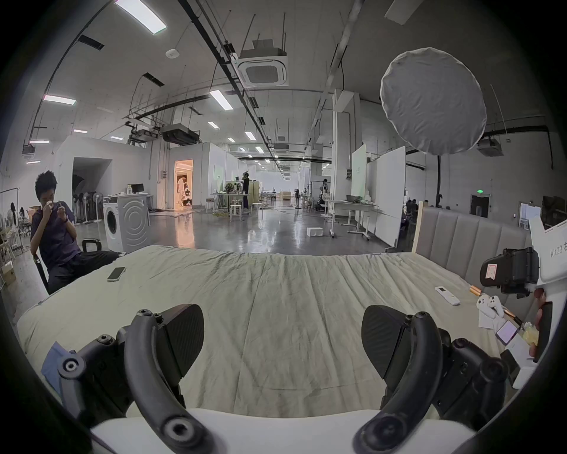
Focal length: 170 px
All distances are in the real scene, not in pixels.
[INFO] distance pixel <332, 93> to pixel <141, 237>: 7.09 m
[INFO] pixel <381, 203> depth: 3.06 m
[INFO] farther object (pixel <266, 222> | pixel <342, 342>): pixel <266, 222>
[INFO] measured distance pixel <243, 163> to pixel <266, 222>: 3.94 m
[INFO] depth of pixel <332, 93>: 4.81 m
